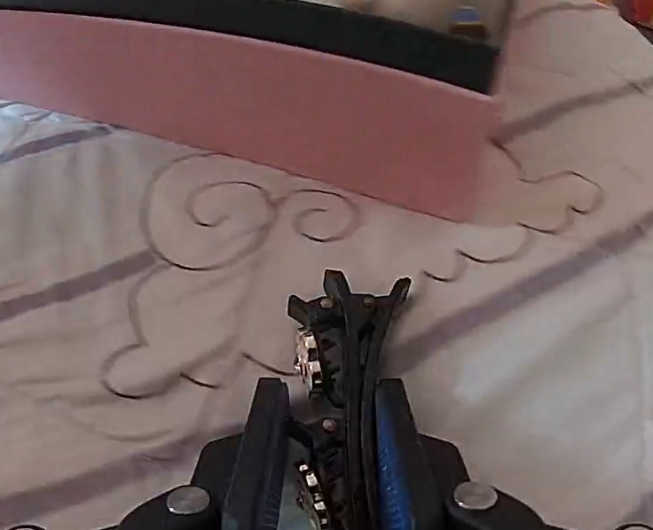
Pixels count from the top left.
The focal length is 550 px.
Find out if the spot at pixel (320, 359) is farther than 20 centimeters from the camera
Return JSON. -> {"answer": false}
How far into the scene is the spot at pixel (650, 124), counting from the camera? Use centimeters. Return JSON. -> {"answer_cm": 19.4}
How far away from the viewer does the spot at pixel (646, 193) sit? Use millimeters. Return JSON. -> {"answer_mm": 169}
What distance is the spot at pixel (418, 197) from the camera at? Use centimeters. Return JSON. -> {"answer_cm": 15.5}
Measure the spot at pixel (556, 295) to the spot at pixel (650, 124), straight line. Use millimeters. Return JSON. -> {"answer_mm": 110}
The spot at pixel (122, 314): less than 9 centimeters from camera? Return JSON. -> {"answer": false}
